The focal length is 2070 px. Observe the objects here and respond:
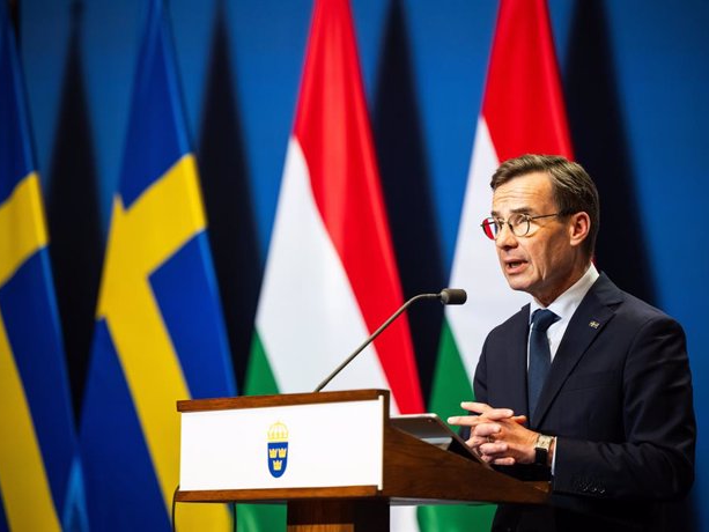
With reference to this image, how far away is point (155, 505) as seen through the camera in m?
7.87

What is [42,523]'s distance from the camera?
836 cm

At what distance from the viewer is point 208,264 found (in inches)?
317

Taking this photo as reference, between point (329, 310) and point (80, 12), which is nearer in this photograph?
point (329, 310)

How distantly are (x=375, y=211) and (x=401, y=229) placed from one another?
595mm

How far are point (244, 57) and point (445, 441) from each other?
5.29m

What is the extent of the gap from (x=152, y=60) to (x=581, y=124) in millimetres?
1945

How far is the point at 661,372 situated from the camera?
180 inches

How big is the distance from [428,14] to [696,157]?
5.18 ft

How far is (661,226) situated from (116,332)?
88.7 inches

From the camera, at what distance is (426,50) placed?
329 inches

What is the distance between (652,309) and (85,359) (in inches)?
189

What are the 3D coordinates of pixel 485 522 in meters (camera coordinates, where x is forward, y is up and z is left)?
(7.03, -0.87, -0.44)

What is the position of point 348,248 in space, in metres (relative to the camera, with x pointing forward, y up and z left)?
(7.62, 0.07, 0.02)

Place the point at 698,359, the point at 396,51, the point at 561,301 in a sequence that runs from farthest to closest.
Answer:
the point at 396,51, the point at 698,359, the point at 561,301

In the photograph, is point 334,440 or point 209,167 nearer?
point 334,440

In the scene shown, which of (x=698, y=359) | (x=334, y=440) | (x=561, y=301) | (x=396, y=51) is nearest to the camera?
(x=334, y=440)

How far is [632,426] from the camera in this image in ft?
15.0

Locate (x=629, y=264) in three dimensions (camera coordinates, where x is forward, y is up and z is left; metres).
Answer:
(7.42, 0.01, -0.99)

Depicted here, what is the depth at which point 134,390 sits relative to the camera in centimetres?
807

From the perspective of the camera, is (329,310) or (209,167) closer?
(329,310)

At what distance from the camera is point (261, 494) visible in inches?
147

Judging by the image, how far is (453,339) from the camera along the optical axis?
7.23m
